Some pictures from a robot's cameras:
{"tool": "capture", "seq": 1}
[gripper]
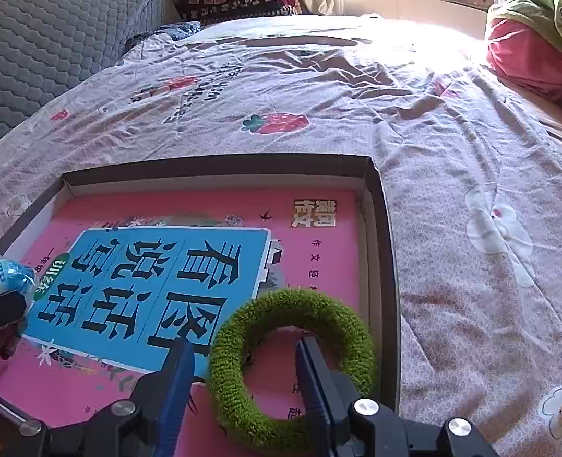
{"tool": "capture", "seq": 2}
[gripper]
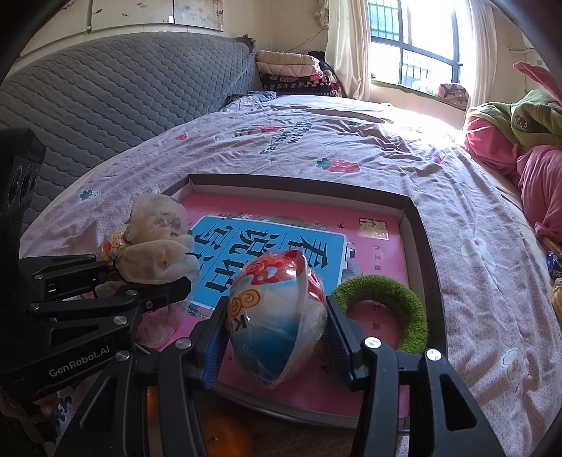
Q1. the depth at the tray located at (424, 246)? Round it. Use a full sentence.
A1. From the viewpoint of this photo, the tray located at (424, 246) is 0.16 m away.

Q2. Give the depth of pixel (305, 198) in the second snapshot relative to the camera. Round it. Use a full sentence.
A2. Along the camera's viewing axis, pixel (305, 198) in the second snapshot is 0.25 m out.

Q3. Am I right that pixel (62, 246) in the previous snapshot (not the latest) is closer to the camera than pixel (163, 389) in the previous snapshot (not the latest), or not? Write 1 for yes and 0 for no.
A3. 0

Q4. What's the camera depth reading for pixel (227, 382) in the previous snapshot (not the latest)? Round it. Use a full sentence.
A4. The range from the camera to pixel (227, 382) in the previous snapshot (not the latest) is 0.12 m.

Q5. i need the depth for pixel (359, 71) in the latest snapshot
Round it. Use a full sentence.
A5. The photo places pixel (359, 71) in the latest snapshot at a depth of 1.65 m.

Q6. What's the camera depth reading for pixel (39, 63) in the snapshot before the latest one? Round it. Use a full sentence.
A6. Looking through the camera, pixel (39, 63) in the snapshot before the latest one is about 0.67 m away.

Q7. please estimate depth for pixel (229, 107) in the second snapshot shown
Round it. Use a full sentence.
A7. The range from the camera to pixel (229, 107) in the second snapshot shown is 0.74 m.

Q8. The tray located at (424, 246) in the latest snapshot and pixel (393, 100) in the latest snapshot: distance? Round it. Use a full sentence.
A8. The 3D distance between the tray located at (424, 246) in the latest snapshot and pixel (393, 100) in the latest snapshot comes to 2.71 m.

